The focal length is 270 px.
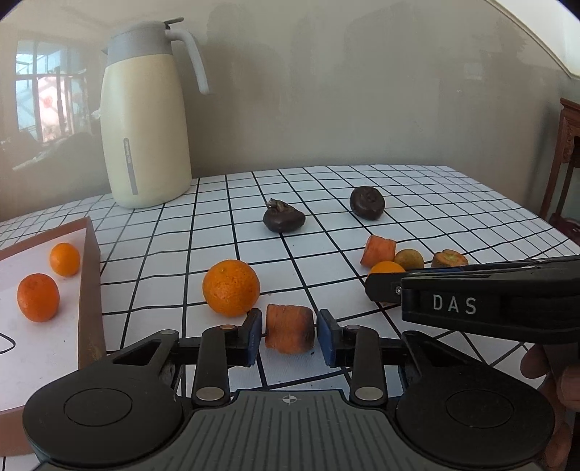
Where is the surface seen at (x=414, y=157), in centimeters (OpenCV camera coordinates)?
(29.3, -21.8, 56.7)

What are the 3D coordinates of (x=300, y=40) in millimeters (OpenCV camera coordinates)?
(20, -384, 387)

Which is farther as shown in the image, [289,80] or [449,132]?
[449,132]

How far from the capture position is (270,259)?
0.806 ft

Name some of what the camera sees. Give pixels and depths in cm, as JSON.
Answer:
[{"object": "box", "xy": [89, 290], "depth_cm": 15.8}, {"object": "white tray", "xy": [90, 268], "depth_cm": 17.9}, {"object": "pinched carrot chunk", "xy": [289, 328], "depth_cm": 13.4}]

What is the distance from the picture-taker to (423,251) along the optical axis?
0.841ft

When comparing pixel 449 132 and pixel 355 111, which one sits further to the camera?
pixel 449 132

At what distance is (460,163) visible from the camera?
606 millimetres

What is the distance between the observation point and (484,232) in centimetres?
29.3

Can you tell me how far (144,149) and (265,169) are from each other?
250 millimetres

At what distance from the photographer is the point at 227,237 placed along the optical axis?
28.0cm

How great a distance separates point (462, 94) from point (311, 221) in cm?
58.3

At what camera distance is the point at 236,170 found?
0.493 metres

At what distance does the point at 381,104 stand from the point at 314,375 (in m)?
0.538

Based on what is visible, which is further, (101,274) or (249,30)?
(249,30)

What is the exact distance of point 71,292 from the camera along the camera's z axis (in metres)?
0.190

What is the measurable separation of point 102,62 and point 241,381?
54.8 cm

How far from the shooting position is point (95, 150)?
1.290ft
